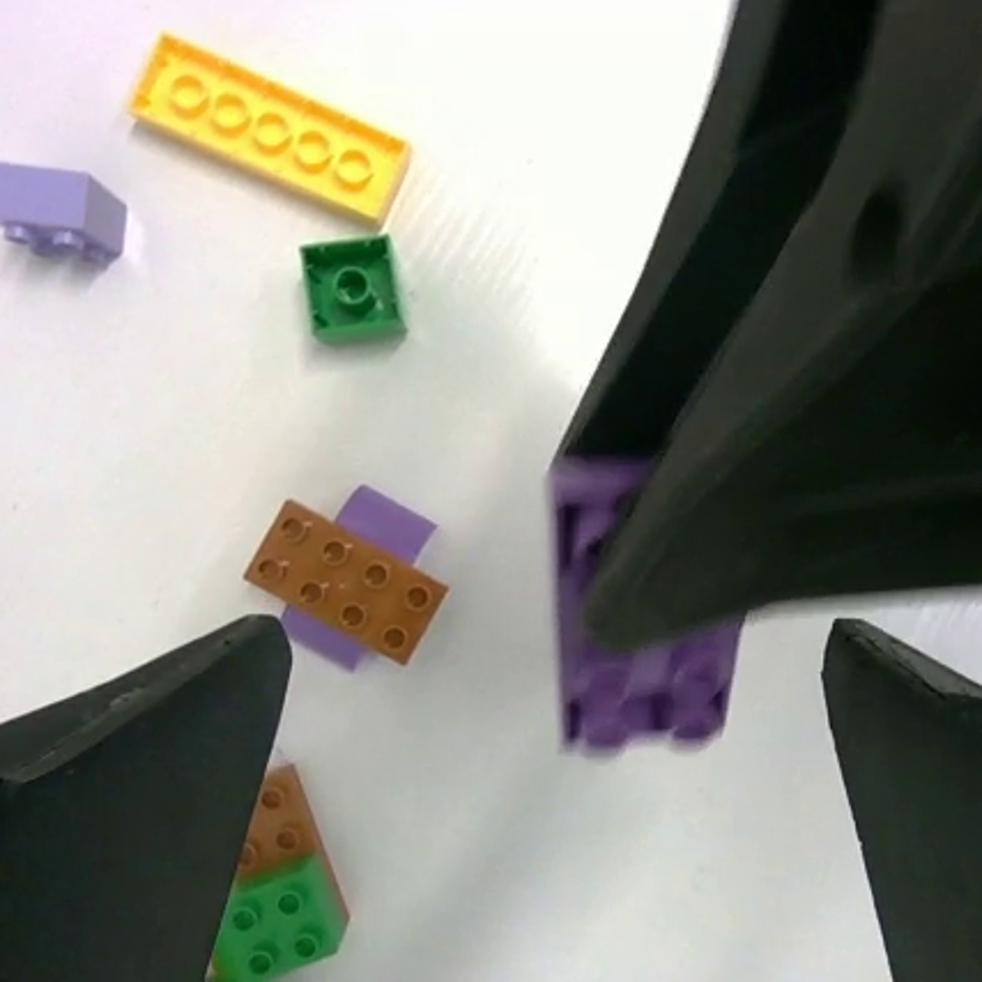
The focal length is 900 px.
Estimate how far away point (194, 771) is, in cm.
11.8
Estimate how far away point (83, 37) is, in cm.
32.3
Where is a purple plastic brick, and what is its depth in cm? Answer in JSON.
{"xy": [56, 210], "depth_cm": 29.4}
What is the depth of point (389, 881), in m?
0.338
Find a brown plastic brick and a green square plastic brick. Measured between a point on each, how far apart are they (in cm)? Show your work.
Brown plastic brick: pixel (311, 562), depth ≈ 30.7 cm
Green square plastic brick: pixel (353, 286), depth ≈ 32.4 cm
Gap in the image plane ≈ 10.0 cm
Depth gap = 32.4 − 30.7 = 1.7 cm
Straight-line distance = √(gap in the image plane² + depth gap²) = √(10.0² + 1.7²) = 10.1 cm
